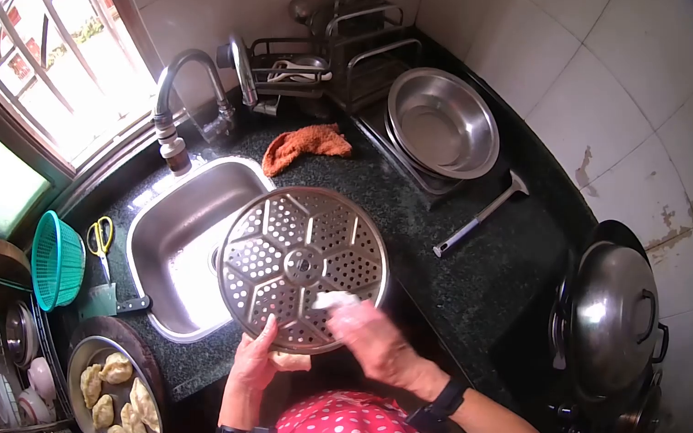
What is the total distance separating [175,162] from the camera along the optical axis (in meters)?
0.41

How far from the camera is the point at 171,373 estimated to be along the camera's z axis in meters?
0.43

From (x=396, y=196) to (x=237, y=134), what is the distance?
0.41 meters

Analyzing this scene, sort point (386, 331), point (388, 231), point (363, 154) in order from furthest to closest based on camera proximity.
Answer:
point (363, 154), point (388, 231), point (386, 331)

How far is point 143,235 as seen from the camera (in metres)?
0.57

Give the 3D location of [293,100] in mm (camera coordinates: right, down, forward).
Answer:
(-134, -300, 674)

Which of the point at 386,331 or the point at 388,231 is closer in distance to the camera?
the point at 386,331

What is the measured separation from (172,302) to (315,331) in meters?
0.44

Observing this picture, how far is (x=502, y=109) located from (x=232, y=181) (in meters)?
0.80

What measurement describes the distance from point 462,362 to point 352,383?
0.58m

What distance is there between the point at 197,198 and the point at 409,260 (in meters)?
0.55

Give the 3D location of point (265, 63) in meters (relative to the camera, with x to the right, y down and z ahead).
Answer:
(-0.168, -0.329, 0.519)

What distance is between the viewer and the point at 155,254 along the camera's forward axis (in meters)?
0.62

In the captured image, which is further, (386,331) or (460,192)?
(460,192)

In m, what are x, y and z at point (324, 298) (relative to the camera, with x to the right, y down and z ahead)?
(-0.033, 0.123, 0.411)

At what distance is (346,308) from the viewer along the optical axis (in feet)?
1.33

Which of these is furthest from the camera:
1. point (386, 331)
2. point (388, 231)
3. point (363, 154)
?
point (363, 154)

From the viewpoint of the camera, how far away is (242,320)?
383 millimetres

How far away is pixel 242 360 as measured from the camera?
34.3 cm

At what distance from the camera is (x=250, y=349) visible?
0.35 meters

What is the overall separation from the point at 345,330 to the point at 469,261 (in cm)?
33.8

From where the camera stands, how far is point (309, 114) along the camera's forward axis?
68.0 centimetres

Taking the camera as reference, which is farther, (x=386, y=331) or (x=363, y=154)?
(x=363, y=154)
